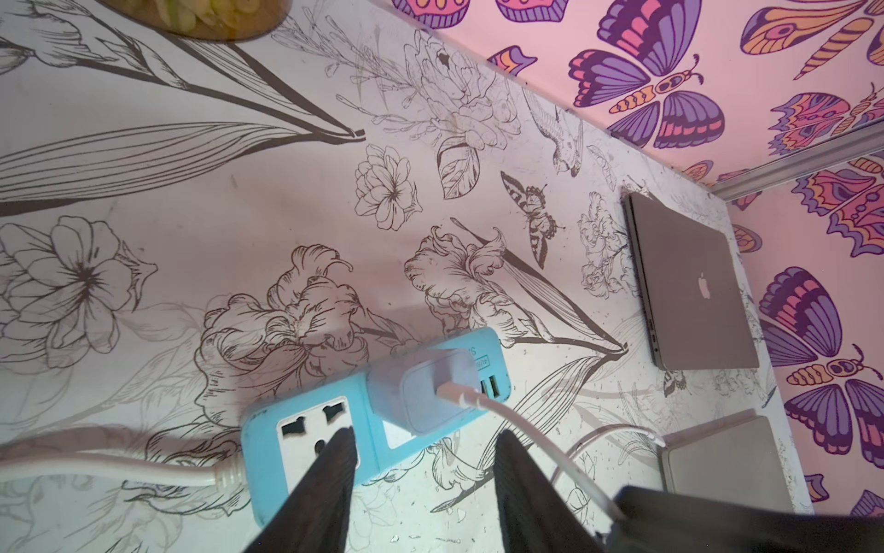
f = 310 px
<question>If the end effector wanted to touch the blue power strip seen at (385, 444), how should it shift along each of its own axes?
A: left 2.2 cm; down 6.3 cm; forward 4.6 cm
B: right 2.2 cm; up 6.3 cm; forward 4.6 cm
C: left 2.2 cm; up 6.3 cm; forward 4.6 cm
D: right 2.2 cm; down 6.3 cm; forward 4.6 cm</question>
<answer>A</answer>
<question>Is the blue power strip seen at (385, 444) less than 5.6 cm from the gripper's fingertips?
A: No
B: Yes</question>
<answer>A</answer>
